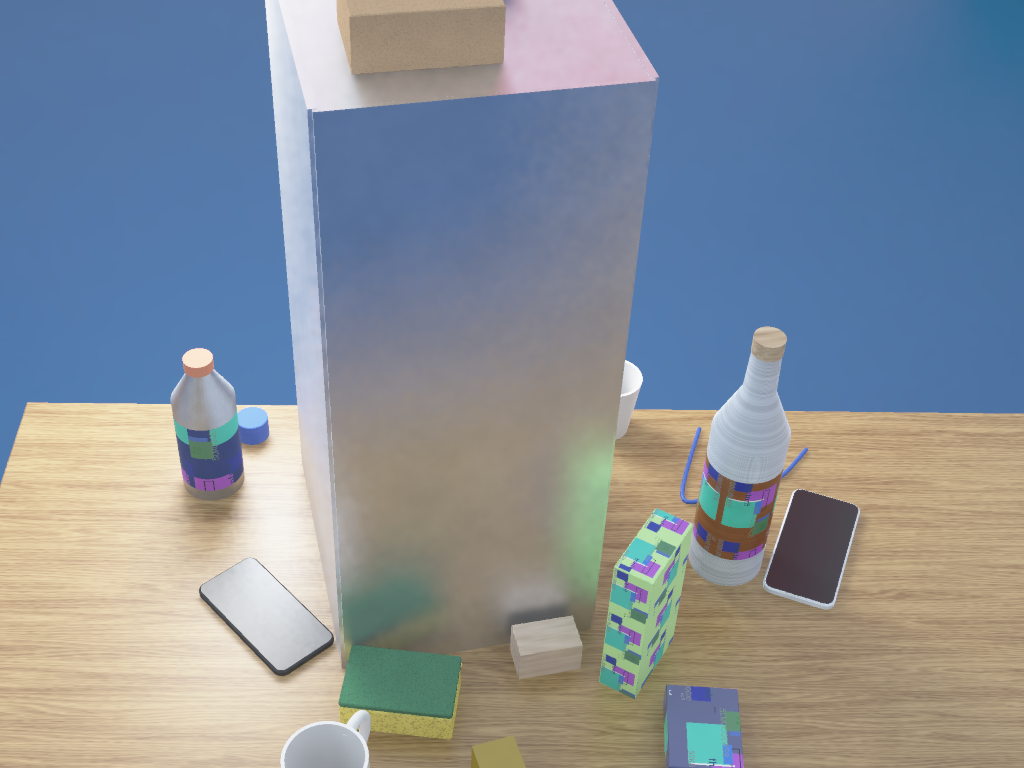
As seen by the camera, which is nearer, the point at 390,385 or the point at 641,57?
the point at 641,57

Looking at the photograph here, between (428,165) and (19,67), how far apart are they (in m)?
2.76

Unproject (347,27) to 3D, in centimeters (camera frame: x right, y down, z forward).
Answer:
(-11.4, -24.7, 101.1)

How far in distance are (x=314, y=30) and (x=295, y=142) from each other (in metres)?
0.09

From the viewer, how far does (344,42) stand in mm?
1043

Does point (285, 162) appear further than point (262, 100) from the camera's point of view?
No

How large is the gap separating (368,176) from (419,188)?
39mm

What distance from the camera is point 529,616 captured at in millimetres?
1406

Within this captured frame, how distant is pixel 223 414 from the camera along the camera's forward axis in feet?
4.86

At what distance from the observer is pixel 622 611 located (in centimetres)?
131.4

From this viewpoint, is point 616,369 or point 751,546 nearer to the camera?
point 616,369

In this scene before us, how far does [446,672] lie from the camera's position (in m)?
1.35

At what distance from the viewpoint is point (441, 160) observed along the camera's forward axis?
3.392 feet

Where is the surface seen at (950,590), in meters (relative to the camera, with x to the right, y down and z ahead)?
(0.451, 0.213, 1.499)

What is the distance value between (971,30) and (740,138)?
879 millimetres

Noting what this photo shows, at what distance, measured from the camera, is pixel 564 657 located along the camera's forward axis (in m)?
1.39

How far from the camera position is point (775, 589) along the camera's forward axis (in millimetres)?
1481

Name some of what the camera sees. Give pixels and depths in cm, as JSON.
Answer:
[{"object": "bottle", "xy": [742, 471], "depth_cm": 138.3}, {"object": "box", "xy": [421, 34], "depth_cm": 101.2}]
